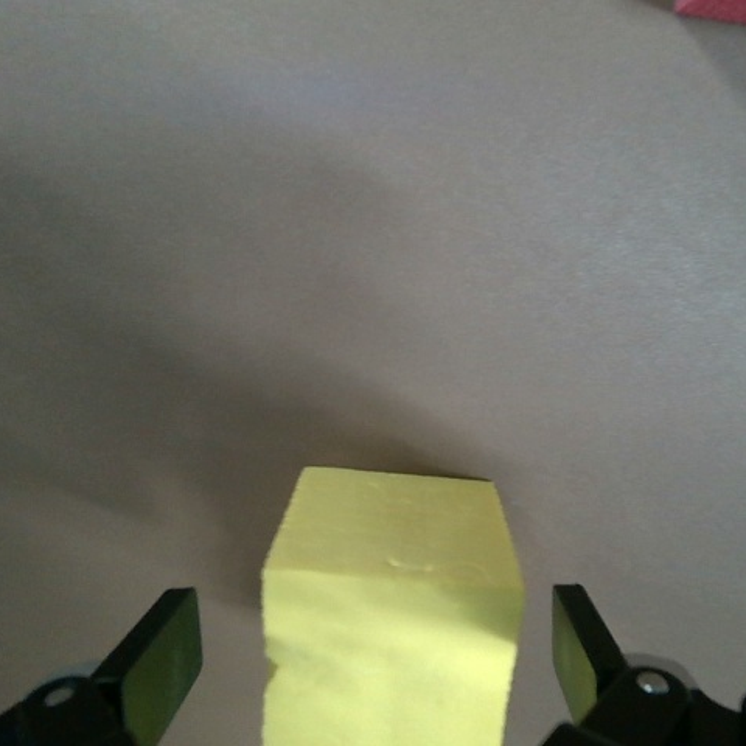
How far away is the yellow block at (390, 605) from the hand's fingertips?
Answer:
Approximately 0.024m.
